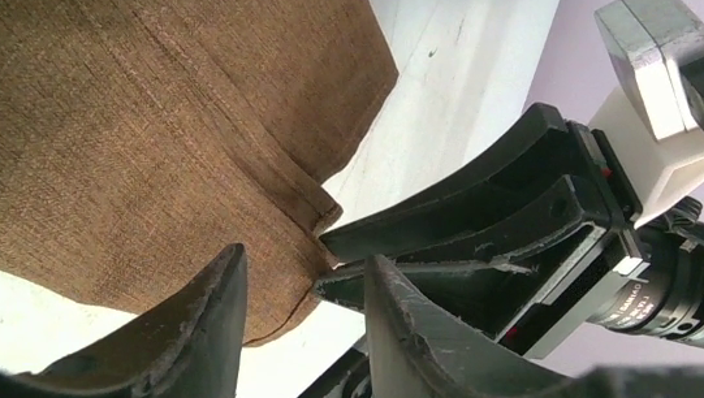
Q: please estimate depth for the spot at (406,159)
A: That's 42.1 cm.
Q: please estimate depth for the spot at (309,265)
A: That's 26.1 cm.
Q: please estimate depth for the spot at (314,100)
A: That's 25.1 cm.
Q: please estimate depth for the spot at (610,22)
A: That's 19.8 cm.
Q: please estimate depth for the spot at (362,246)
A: That's 26.9 cm.
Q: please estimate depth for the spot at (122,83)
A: That's 15.5 cm.
